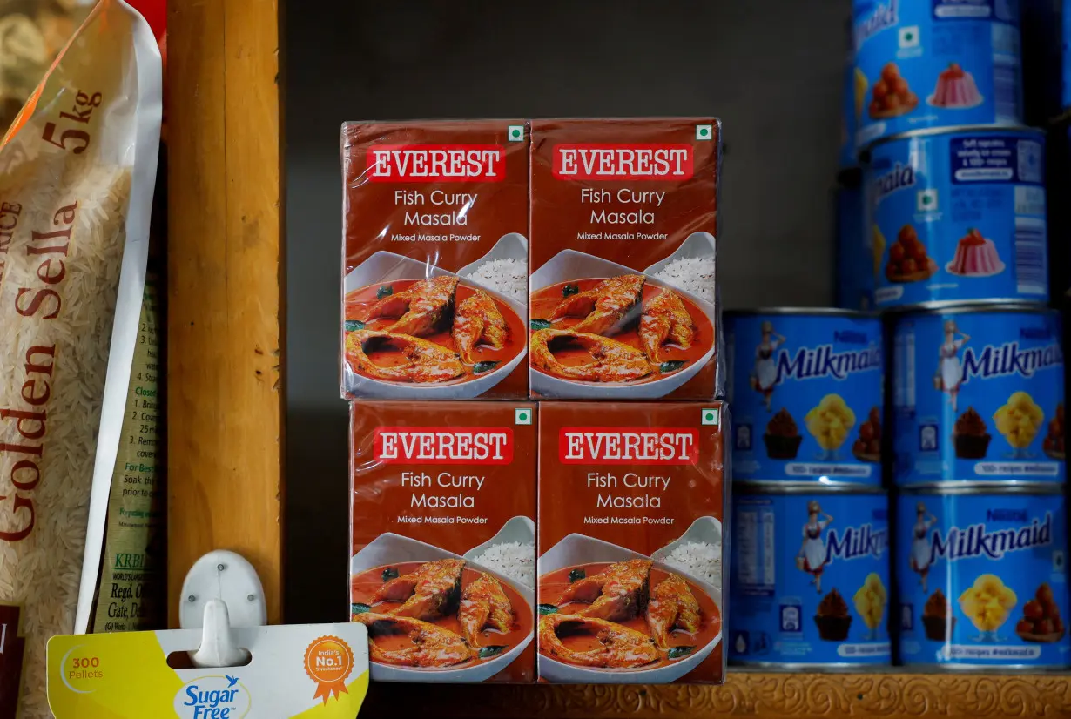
How far from the camera would you say the blue milkmaid can at (x=810, y=577) is?
I'd estimate 0.655 m.
From this vantage point, how far off is the everest fish curry masala box at (x=623, y=259)?
Roughly 0.591 m from the viewpoint.
What's the camera depth reading for the stack of masala boxes?
Its depth is about 0.591 m.
Work out how far the point at (x=361, y=413) is from the camera's viewpoint.
Somewhere near 0.594 m.
Does the point at (x=984, y=175) fall at a range of less than 0.3 m from the camera? True or false?
False
Depth reading at the point at (x=24, y=137)?
Around 0.582 m.
what depth is the point at (x=308, y=50) at
It's about 0.852 m away.
